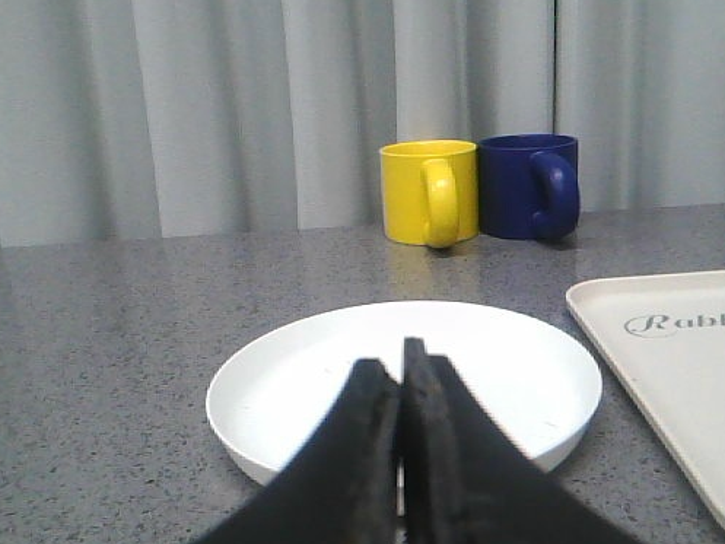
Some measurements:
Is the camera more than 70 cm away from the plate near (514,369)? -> no
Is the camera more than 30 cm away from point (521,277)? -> yes
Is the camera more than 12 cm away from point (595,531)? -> no
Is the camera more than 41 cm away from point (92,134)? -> yes
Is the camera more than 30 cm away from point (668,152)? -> yes
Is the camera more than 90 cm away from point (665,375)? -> no
